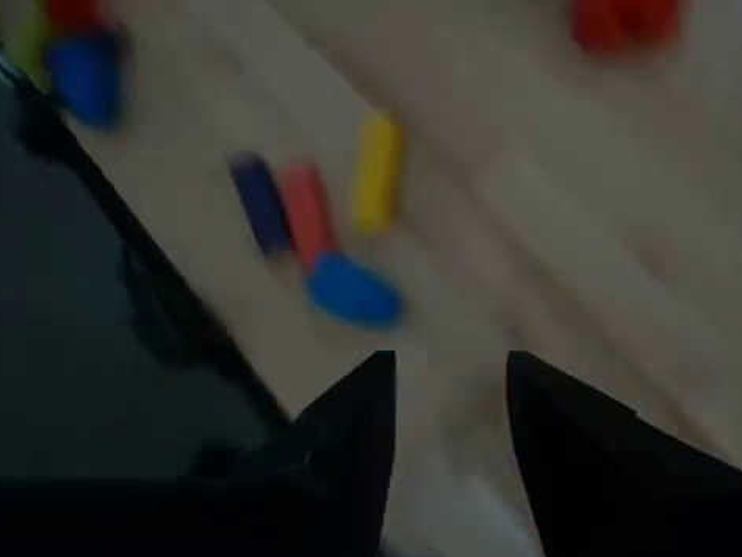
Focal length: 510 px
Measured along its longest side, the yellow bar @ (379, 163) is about 8.2 centimeters.
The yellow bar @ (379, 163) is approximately 2.9 centimeters in width.
